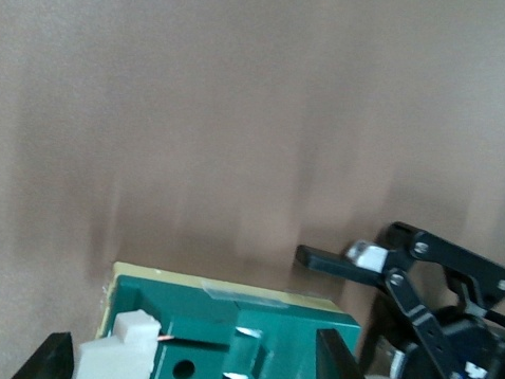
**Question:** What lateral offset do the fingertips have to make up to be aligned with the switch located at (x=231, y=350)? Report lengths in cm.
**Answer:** Right: 1.5cm.

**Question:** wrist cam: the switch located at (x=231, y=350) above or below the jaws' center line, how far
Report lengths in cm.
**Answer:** Down: 1.1cm.

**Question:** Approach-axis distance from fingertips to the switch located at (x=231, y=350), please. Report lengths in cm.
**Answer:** ~0.9cm.

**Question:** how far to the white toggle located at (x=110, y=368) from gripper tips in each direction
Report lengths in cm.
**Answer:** Left: 2.9cm, down: 0.1cm, back: 2.2cm.

